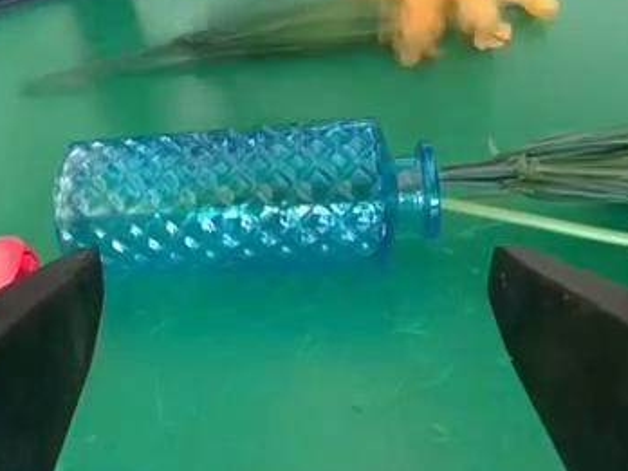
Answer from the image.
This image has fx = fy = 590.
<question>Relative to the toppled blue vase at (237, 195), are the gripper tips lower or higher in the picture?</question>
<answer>Lower</answer>
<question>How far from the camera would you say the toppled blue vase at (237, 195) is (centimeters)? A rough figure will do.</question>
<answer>About 21 cm</answer>
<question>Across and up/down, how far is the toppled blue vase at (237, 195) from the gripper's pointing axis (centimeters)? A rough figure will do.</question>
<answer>1 cm to the left and 2 cm down</answer>
